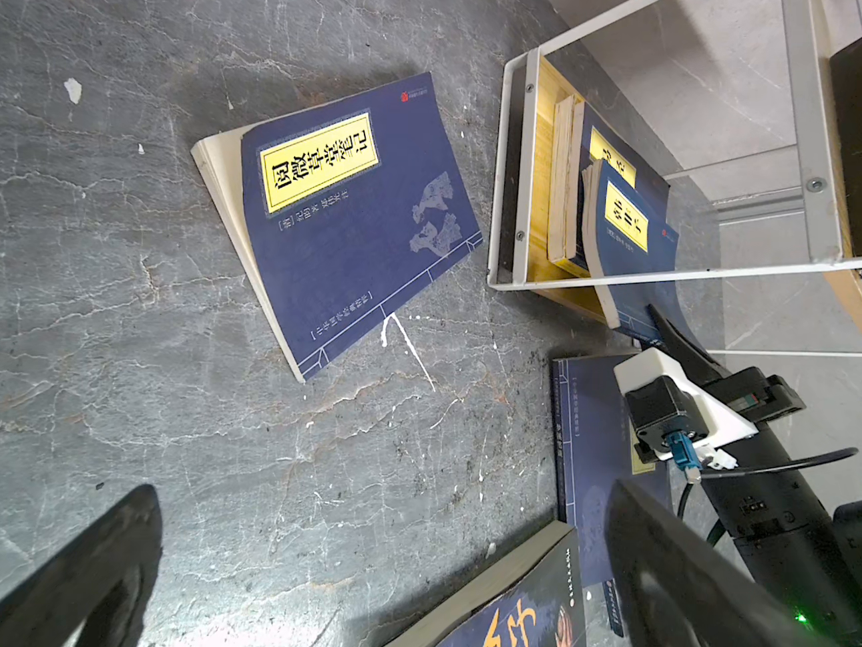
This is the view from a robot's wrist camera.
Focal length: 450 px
Operator: What's the left/right, up/down, in/out move that gets the jaws onto the yellow title label near (308, 162)? Use a full sentence.
Robot: In gripper coordinates, the offset from the fingertips to the yellow title label near (308, 162) is 0.040 m to the left, 0.020 m up and 0.184 m forward.
Operator: Give me the in-plane correction for aiming the gripper at the label book near (509, 627). Use a full sentence.
Robot: Relative to where the gripper currently aims, the label book near (509, 627) lies 0.089 m to the right and 0.271 m down.
Operator: Does the navy yellow-label book near (357, 206) lie on the left-hand or right-hand side of the gripper? Use a full sentence.
Robot: To bring the tool in line with the navy yellow-label book near (357, 206), nudge it left.
Operator: How far does the TCP still need to travel forward to reach the level of the label book near (509, 627)? Use a full sentence.
Robot: Only counting the approach direction, the label book near (509, 627) is forward of the fingertip plane by 0.111 m.
